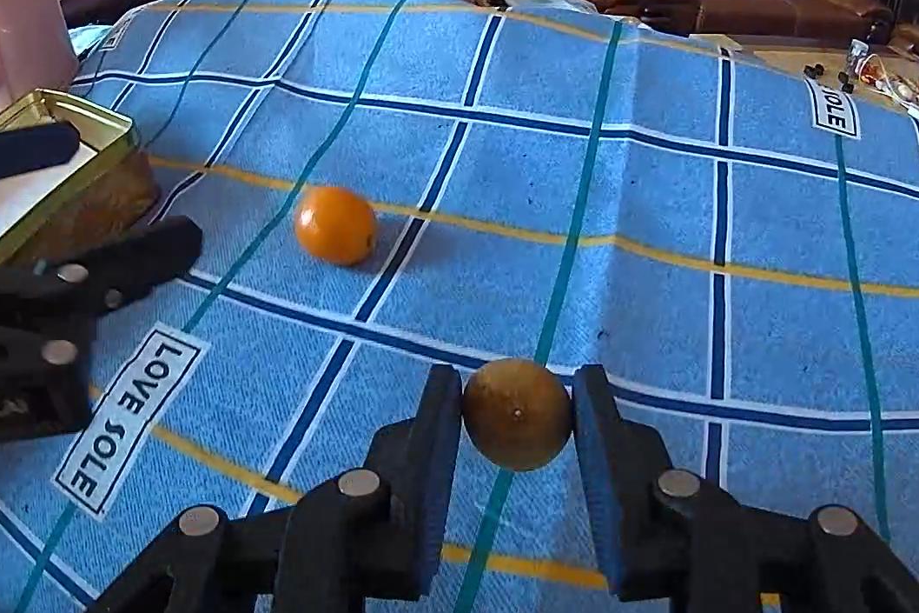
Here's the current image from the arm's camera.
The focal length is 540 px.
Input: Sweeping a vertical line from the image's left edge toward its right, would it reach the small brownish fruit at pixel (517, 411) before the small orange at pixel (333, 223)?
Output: No
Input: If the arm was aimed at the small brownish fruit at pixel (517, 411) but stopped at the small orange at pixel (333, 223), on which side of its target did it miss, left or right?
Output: Left
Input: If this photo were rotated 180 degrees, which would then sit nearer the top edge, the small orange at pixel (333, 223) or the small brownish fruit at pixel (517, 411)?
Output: The small brownish fruit
